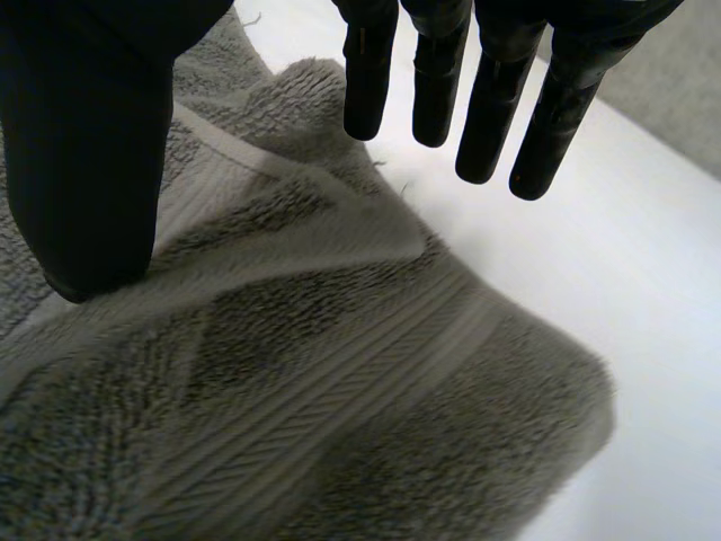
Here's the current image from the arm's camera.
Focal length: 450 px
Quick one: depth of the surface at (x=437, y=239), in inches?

around 8.3 in

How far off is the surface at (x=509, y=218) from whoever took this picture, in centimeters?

around 25.2 cm

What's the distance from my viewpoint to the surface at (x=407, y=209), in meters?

around 0.214 m

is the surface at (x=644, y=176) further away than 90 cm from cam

no

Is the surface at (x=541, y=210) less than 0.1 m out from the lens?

no

